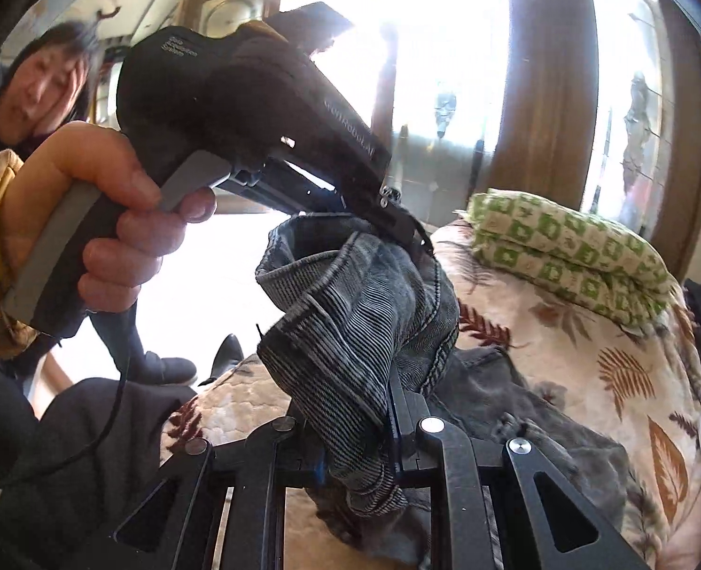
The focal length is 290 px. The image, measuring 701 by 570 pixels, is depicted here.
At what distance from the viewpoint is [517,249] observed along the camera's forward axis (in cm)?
46.1

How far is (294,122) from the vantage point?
0.304ft

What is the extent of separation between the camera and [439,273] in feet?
0.565

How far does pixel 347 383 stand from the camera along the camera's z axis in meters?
0.088

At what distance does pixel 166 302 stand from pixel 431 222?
125.3 centimetres

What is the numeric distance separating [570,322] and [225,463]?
0.513 metres

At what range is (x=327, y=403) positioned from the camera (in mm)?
84

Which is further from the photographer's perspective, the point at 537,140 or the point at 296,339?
the point at 537,140

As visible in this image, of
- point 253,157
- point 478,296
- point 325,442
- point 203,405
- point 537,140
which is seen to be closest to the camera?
point 325,442

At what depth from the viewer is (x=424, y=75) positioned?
1044mm

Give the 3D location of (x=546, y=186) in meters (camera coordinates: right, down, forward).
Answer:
(0.759, -0.389, 0.892)

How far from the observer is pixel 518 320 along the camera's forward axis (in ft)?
1.234

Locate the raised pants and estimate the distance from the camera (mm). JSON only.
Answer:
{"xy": [356, 320], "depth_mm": 106}

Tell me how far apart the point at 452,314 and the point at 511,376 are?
0.162m

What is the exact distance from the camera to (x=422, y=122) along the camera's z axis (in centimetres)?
115.7

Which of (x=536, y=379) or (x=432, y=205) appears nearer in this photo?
(x=536, y=379)

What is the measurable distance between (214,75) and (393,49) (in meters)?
1.476

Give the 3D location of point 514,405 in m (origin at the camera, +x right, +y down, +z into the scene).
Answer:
(0.159, 0.115, 0.230)
